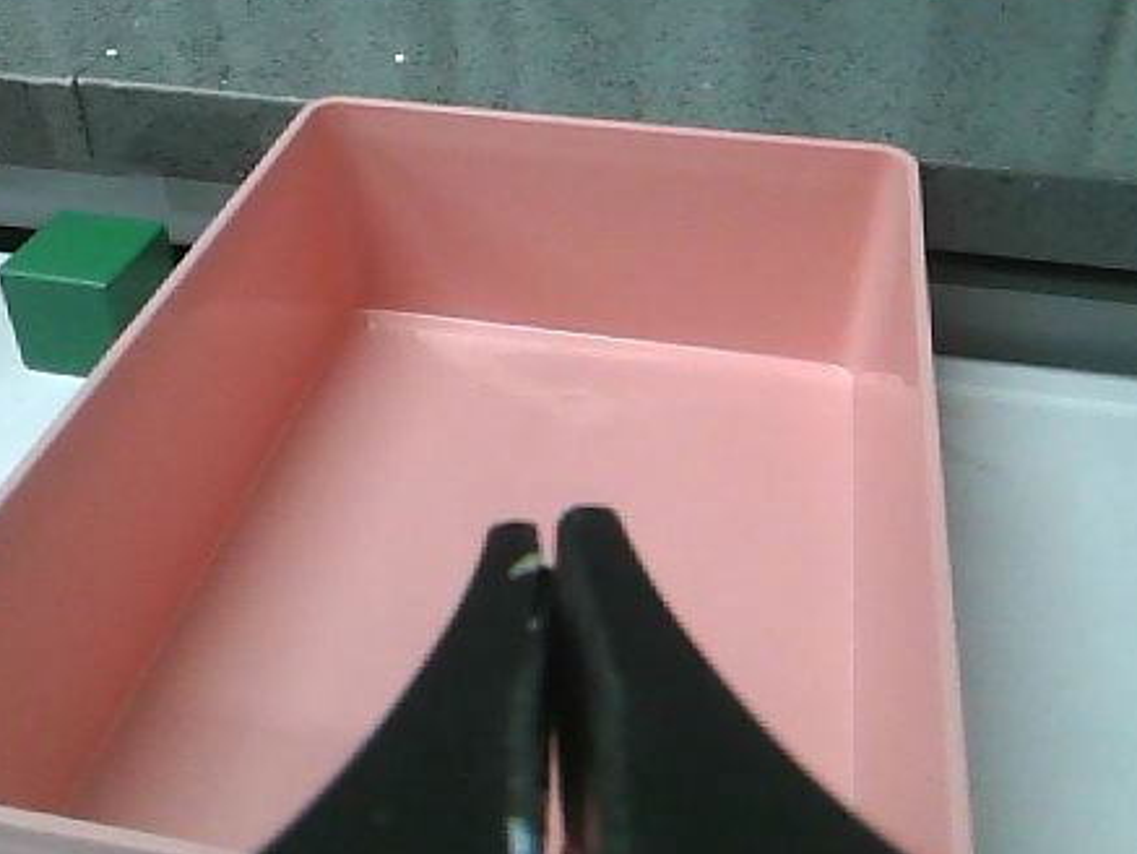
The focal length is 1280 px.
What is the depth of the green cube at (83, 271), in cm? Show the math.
Physical size ~ 6.7 cm
Endpoints: (22, 348), (127, 218)
Size in the image = sqrt((127 - 22)**2 + (348 - 218)**2) = 167 px
Distance = focal length * physical size / size in the image = 1280 * 6.7 / 167 = 51.4 cm
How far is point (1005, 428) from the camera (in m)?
0.512
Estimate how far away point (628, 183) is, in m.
0.509
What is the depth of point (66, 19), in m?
0.594
